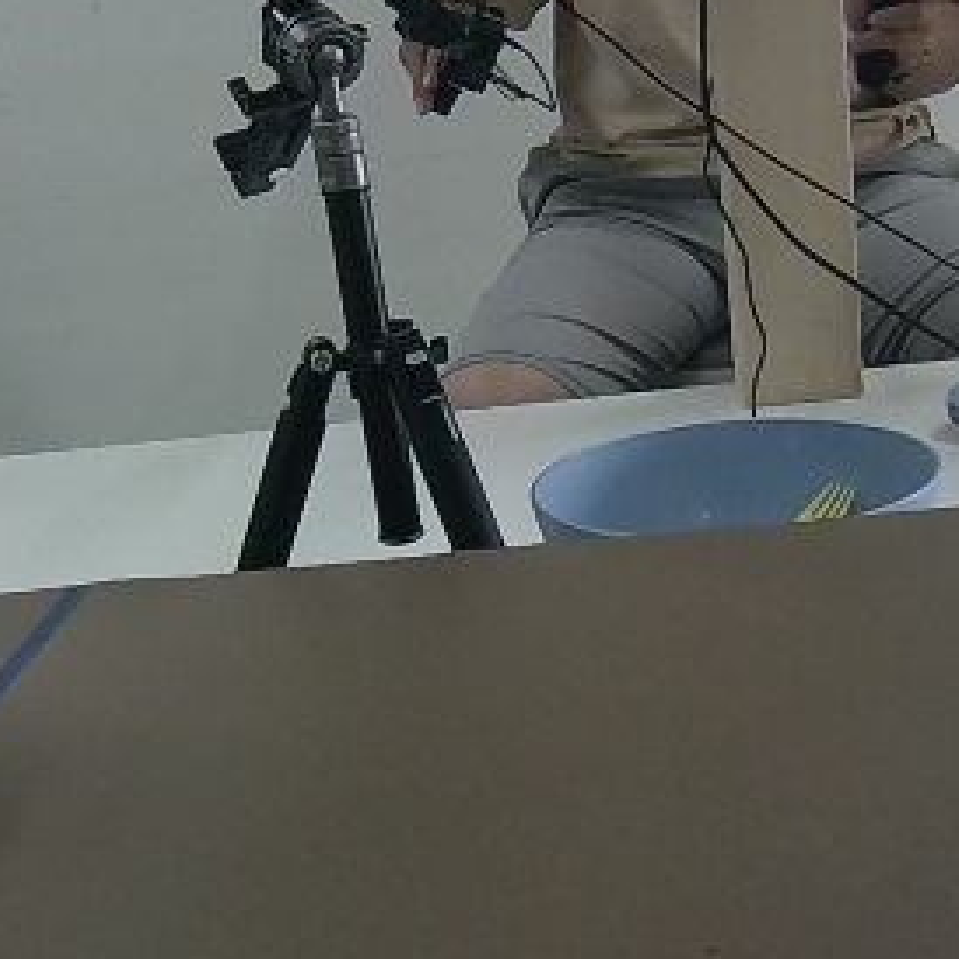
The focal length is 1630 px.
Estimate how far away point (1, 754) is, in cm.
56.1
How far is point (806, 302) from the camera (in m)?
1.247
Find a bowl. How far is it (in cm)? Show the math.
Pixel: (729, 474)
Edges: (532, 492), (936, 455)
Span in pixels = sqrt((936 - 532)^2 + (492 - 455)^2) = 406 px
Real span: about 19.7 cm
Depth = focal length * real span / span in pixels = 1630 * 19.7 / 406 = 79.1 cm
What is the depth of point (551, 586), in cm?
65.4
